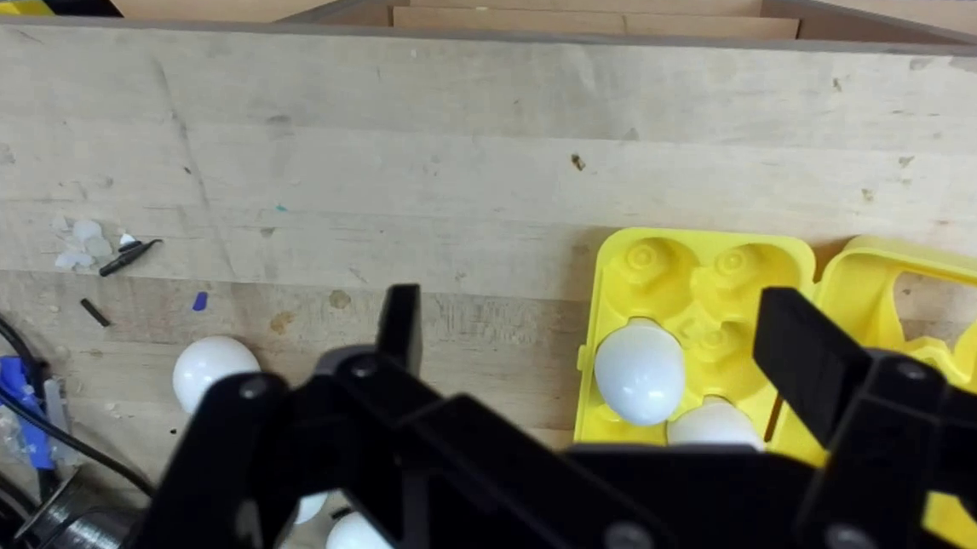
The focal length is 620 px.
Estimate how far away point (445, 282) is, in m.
0.347
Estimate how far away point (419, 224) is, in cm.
33.3
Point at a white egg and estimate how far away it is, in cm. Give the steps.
Pixel: (638, 356)
Edge pixels: (604, 340), (678, 403)
Size in pixels = √((678 - 604)² + (403 - 340)²) = 97 px
True size ≈ 4.6 cm
Depth = focal length · true size / size in pixels = 620 · 4.6 / 97 = 29.4 cm
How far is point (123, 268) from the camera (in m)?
0.358
